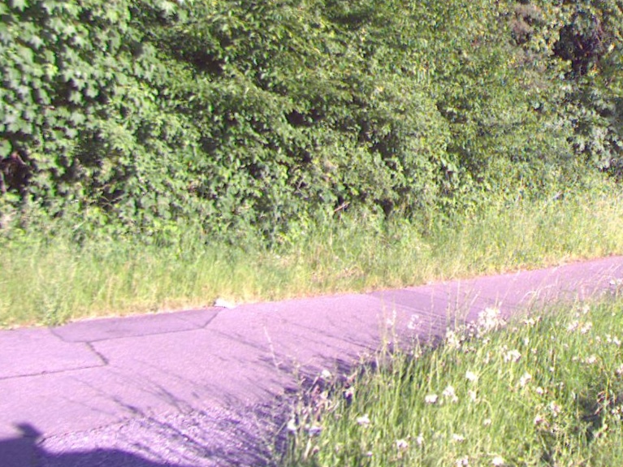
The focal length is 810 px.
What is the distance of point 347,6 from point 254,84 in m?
1.57

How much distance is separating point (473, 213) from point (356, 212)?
2.12m

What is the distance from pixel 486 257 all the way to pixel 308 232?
7.76 ft

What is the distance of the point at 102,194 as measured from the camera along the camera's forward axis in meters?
9.71

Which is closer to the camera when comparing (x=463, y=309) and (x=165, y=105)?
(x=463, y=309)

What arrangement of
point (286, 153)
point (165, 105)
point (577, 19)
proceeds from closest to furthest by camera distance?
point (165, 105) → point (286, 153) → point (577, 19)

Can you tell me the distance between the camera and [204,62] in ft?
34.1

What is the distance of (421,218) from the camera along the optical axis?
11193mm

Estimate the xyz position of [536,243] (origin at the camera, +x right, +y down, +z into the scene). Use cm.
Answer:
(334, 15, 1166)

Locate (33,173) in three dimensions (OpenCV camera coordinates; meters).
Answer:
(-2.94, -0.64, 9.27)

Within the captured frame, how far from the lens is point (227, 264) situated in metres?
8.91

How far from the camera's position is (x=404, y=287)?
8811mm

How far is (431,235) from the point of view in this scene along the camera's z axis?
35.9 feet

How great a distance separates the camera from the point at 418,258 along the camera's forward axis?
950 cm

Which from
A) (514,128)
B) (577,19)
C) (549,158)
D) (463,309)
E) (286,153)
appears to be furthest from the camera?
(577,19)

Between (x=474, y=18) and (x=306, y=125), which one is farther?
(x=474, y=18)

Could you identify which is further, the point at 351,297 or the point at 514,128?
the point at 514,128

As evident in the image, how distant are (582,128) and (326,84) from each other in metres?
9.80

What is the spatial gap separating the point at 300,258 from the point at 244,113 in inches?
73.3

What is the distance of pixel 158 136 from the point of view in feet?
30.5

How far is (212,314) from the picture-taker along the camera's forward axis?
7.25m

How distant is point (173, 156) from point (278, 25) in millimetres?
2172

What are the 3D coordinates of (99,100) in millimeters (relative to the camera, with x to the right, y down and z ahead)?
(-2347, -1460, 9537)
